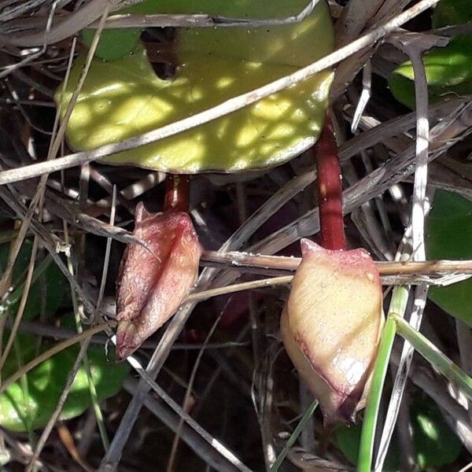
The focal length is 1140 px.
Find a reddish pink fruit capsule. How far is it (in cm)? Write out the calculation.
Pixel: (334, 326)
Edges: (331, 250), (336, 420)
Size in pixels = √((336 - 331)² + (420 - 250)²) = 170 px
Real size ≈ 1.7 cm
Depth = focal length · real size / size in pixels = 1140 · 1.7 / 170 = 11.4 cm
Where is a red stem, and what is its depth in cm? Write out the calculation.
Pixel: (329, 190)
Edges: (326, 118), (333, 248)
Size in pixels = √((333 - 326)² + (248 - 118)²) = 130 px
Real size ≈ 1.4 cm
Depth = focal length · real size / size in pixels = 1140 · 1.4 / 130 = 12.3 cm
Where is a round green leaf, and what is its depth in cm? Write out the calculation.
Pixel: (424, 439)
Edges: (336, 442), (455, 437)
Size in pixels = √((455 - 336)² + (442 - 437)²) = 119 px
Real size ≈ 1.6 cm
Depth = focal length · real size / size in pixels = 1140 · 1.6 / 119 = 15.3 cm
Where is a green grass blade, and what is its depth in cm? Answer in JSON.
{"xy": [294, 436], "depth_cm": 12.3}
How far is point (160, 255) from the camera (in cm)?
12.2
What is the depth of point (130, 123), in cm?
12.4
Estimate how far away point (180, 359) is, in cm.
16.5
